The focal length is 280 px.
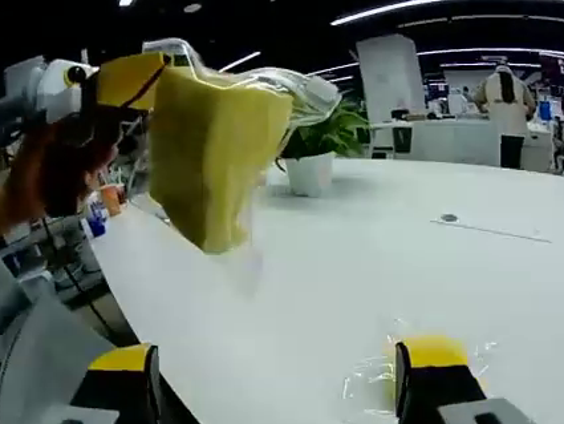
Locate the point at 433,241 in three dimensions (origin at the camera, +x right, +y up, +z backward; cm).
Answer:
(28.7, -5.3, -47.3)

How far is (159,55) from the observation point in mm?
134

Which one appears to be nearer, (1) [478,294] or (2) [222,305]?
(1) [478,294]

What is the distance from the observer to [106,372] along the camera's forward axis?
2.85 inches

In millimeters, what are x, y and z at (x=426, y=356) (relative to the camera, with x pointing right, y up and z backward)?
(55, -54, -85)

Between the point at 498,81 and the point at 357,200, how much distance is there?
7.511 ft

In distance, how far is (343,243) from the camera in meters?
0.536

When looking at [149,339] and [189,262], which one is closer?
[149,339]

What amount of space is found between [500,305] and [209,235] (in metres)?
0.379

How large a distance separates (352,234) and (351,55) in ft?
19.225

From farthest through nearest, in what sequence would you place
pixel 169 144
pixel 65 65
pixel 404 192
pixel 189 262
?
pixel 404 192 → pixel 189 262 → pixel 65 65 → pixel 169 144

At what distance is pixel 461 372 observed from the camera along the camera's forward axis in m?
0.069

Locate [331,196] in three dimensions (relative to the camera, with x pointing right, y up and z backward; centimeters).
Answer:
(14.7, 4.8, -83.1)

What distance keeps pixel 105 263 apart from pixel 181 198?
69.8cm

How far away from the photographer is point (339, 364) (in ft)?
0.884

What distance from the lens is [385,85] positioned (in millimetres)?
4740

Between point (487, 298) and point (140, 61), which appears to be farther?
point (487, 298)

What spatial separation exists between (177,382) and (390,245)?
0.421 m

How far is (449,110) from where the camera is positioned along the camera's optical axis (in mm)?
4218

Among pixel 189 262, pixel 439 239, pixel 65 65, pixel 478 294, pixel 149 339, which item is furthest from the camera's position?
pixel 189 262

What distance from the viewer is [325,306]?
14.65 inches

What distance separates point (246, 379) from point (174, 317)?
185mm

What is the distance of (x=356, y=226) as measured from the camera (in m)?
0.600
